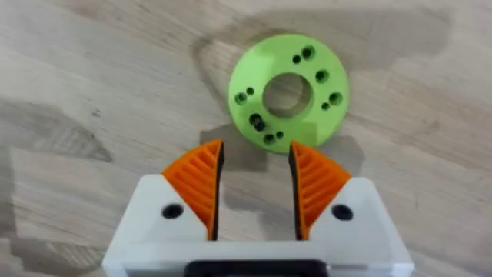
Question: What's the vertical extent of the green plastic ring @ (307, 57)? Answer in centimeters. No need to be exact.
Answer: 2 cm

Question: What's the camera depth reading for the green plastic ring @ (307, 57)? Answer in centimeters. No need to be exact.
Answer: 20 cm

